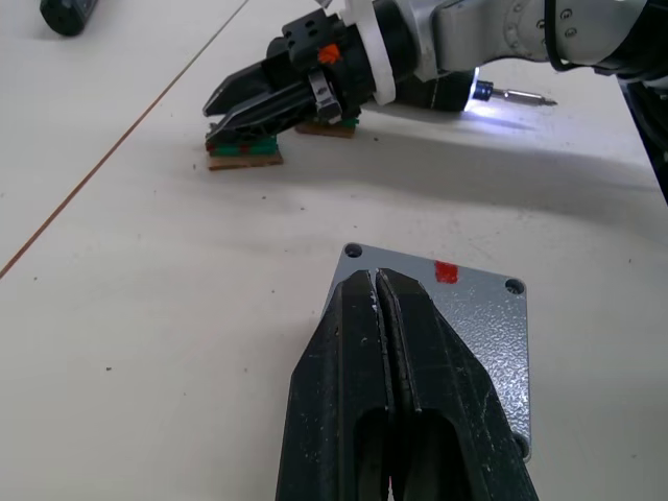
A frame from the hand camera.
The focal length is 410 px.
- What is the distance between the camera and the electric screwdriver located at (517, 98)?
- 33.5 cm
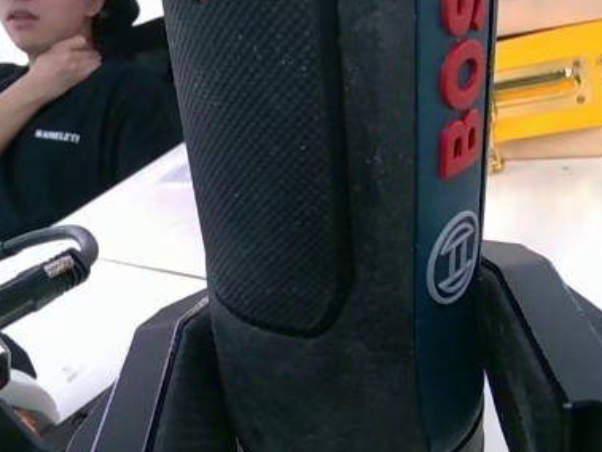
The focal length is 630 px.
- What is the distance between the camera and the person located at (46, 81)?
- 93.0 cm
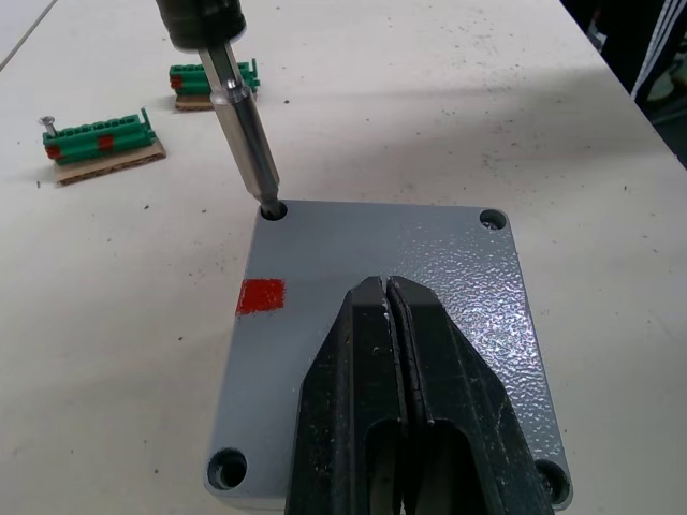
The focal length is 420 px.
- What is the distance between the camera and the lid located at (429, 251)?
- 11.2 cm
